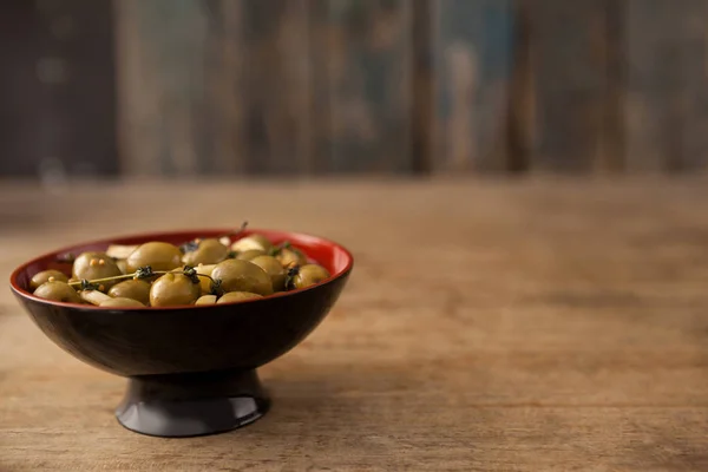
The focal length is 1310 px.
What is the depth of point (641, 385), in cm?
55.2
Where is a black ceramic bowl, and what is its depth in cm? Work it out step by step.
Location: (188, 340)
Edges: (58, 345), (320, 321)
Apparent span = sqrt((320 - 58)^2 + (345 - 321)^2) = 263 px
Physical span: about 9.7 cm
Distance = focal length * physical span / apparent span = 1310 * 9.7 / 263 = 48.3 cm
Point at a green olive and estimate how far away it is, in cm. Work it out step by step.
Location: (242, 277)
Edges: (214, 269), (271, 286)
Apparent span = sqrt((271 - 214)^2 + (286 - 269)^2) = 59 px
Physical span: about 2.3 cm
Distance = focal length * physical span / apparent span = 1310 * 2.3 / 59 = 51.1 cm
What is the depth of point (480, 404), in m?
0.532
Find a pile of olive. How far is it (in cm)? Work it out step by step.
Location: (181, 274)
Edges: (30, 283), (322, 267)
Apparent span = sqrt((322 - 30)^2 + (283 - 267)^2) = 292 px
Physical span: about 11.3 cm
Distance = focal length * physical span / apparent span = 1310 * 11.3 / 292 = 50.7 cm
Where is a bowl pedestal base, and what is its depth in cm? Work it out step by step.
Location: (192, 404)
Edges: (116, 410), (268, 398)
Apparent span = sqrt((268 - 116)^2 + (410 - 398)^2) = 152 px
Physical span: about 5.9 cm
Distance = focal length * physical span / apparent span = 1310 * 5.9 / 152 = 50.8 cm
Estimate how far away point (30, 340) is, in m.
0.631
